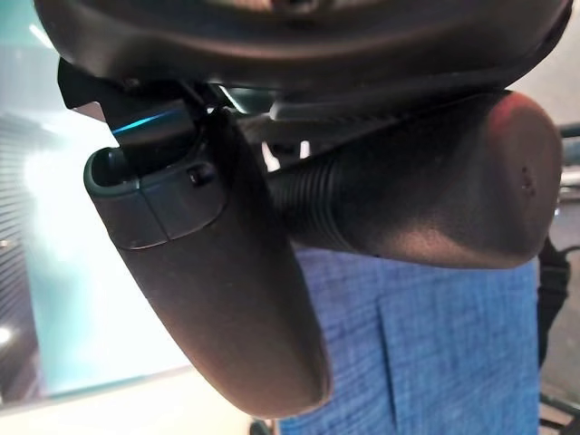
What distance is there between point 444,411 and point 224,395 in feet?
0.906

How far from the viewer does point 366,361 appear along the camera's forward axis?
9.01 inches

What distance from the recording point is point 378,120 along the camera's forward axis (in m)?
0.063

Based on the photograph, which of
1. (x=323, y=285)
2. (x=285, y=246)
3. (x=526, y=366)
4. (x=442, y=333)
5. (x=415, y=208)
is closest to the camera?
(x=415, y=208)

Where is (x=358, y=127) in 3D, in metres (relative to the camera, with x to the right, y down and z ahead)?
(0.019, -0.027, 0.075)

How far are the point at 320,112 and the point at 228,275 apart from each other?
0.137 ft

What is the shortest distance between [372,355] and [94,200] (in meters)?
0.239

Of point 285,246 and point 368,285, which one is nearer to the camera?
point 285,246

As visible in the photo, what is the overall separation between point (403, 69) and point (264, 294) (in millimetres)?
54

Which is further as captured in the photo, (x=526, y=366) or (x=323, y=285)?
(x=526, y=366)

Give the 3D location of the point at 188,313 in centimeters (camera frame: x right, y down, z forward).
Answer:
(-2.4, 2.1, 6.4)

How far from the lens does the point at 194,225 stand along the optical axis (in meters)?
0.056

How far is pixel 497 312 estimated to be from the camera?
0.317m

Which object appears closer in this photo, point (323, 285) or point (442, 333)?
point (323, 285)

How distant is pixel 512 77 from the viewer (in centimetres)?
5.1

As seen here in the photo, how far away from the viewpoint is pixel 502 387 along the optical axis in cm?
30.6

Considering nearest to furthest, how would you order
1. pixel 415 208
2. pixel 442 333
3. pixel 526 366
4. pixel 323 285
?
1. pixel 415 208
2. pixel 323 285
3. pixel 442 333
4. pixel 526 366

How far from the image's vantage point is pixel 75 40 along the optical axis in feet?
0.130

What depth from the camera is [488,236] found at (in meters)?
0.045

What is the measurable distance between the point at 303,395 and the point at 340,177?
0.210 feet

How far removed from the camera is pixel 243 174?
0.061 m

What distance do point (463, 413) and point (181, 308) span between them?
331 millimetres

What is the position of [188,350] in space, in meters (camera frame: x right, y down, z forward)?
(-0.026, 0.031, 0.069)
